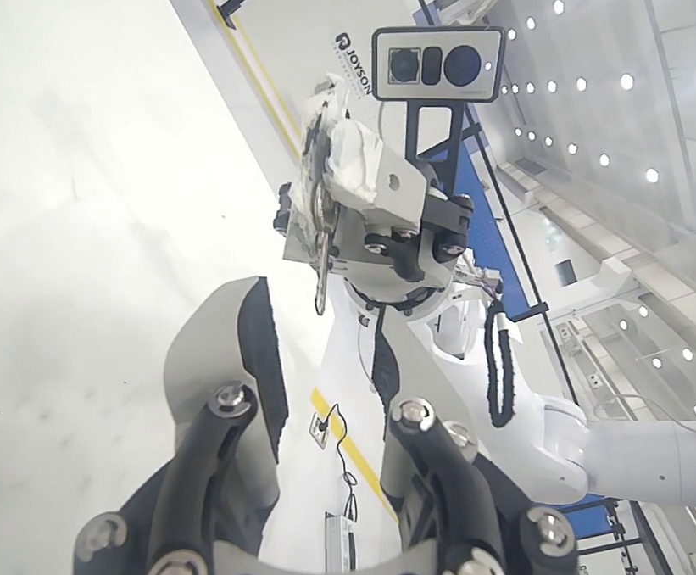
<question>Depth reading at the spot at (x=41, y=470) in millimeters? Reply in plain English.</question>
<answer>Estimated at 183 mm.</answer>
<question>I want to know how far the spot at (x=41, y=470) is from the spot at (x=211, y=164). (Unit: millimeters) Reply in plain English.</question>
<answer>Around 369 mm, point to point.</answer>
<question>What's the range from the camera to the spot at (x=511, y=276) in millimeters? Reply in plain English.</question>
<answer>About 3198 mm.</answer>
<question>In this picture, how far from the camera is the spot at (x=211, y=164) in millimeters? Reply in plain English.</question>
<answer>The camera is 472 mm from the spot at (x=211, y=164).</answer>
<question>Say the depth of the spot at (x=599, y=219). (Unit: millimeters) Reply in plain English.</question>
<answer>Approximately 7782 mm.</answer>
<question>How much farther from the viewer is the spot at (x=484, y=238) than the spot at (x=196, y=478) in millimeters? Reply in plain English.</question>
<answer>Around 3027 mm deeper.</answer>
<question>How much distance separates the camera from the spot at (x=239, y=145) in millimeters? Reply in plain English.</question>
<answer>Roughly 567 mm.</answer>
